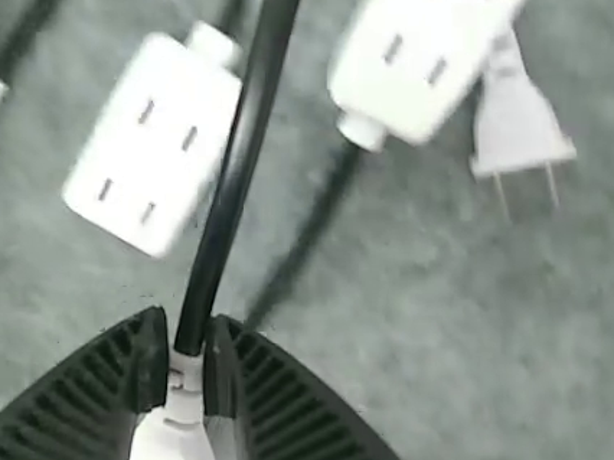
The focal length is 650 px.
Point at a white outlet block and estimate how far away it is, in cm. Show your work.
Position in the image: (152, 142)
Edge pixels: (110, 231), (220, 32)
Size in the image = √((220 - 110)² + (231 - 32)²) = 227 px
True size ≈ 5.8 cm
Depth = focal length × true size / size in the image = 650 × 5.8 / 227 = 16.6 cm
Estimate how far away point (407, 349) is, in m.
0.198
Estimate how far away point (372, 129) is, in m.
0.170
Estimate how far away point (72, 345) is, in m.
0.197
